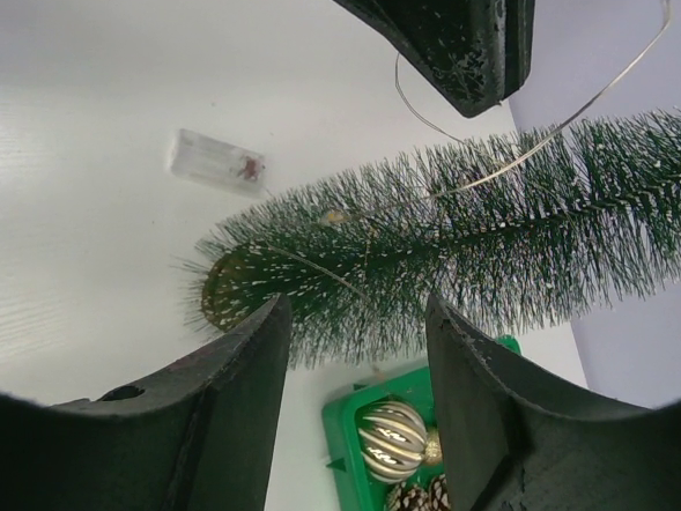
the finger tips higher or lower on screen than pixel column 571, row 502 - Higher.
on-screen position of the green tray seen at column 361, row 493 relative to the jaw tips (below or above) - Below.
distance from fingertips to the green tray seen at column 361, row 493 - 278 mm.
